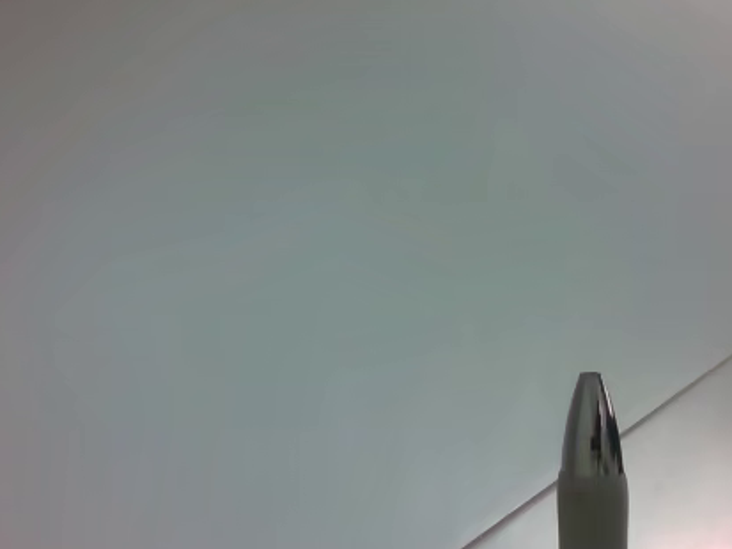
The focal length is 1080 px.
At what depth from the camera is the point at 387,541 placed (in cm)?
65.5

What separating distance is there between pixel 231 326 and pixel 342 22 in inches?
6.39

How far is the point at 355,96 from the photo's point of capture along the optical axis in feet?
1.84

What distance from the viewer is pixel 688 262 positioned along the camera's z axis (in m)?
0.88

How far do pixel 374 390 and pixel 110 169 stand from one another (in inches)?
8.89

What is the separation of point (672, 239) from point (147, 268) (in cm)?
49.9

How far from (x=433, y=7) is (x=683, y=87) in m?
0.30

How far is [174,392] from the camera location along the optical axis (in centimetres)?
51.0

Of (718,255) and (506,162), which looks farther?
(718,255)

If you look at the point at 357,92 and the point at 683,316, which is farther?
the point at 683,316

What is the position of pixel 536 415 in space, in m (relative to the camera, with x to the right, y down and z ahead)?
(0.118, 0.098, 0.757)

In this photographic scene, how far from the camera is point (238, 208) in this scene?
0.52 m

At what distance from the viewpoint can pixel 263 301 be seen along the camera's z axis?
540 mm

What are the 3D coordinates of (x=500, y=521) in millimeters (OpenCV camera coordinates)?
(93, 171, 747)

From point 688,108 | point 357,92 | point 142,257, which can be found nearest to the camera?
point 142,257

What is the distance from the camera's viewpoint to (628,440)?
2.857ft

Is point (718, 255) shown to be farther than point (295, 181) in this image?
Yes

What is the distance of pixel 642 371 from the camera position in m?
0.86

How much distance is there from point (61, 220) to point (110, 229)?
2.5 centimetres

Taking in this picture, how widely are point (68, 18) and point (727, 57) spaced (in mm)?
587

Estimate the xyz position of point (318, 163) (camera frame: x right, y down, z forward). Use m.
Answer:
(-0.024, -0.057, 0.550)

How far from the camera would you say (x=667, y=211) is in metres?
0.84

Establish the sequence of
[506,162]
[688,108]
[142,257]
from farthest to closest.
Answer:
1. [688,108]
2. [506,162]
3. [142,257]
